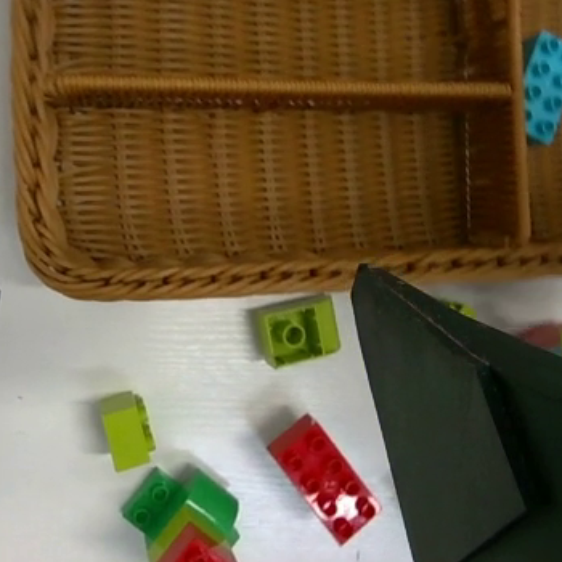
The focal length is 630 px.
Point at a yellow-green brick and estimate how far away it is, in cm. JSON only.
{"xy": [124, 415], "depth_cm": 33.4}
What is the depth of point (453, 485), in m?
0.094
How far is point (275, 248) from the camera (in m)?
0.373
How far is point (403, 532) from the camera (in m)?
0.389
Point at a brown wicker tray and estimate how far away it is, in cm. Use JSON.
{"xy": [275, 13], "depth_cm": 38.0}
